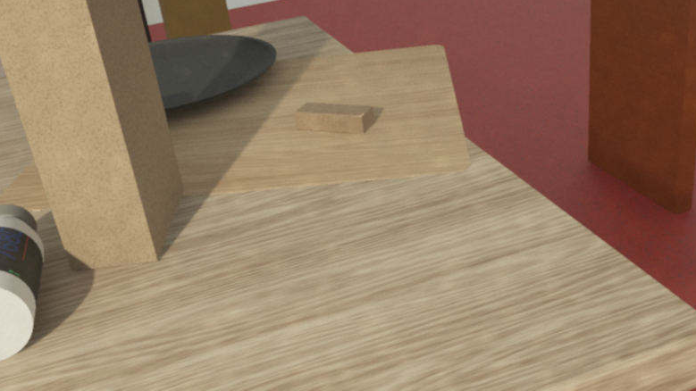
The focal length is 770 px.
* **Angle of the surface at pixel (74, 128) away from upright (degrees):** 0
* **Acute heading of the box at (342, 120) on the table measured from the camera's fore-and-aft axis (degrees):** 62
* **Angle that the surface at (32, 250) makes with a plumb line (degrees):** 20
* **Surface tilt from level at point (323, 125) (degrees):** 90
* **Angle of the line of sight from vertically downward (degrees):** 63
